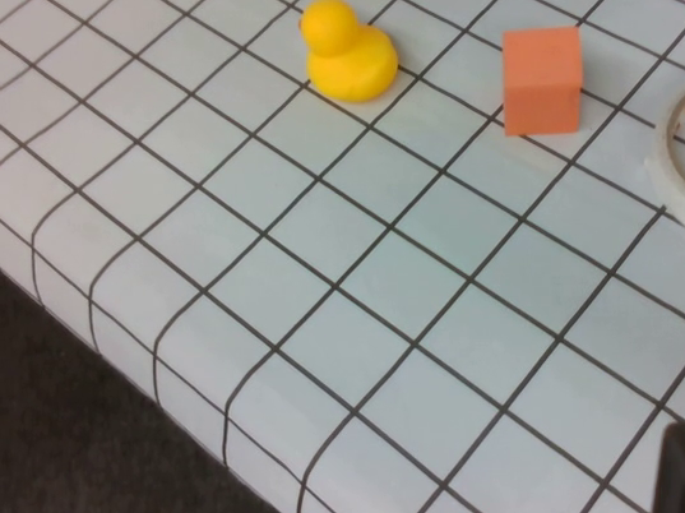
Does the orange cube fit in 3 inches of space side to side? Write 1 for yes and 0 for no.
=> 1
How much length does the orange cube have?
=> 2.0 inches
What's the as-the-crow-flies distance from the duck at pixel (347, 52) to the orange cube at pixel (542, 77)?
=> 4.1 inches
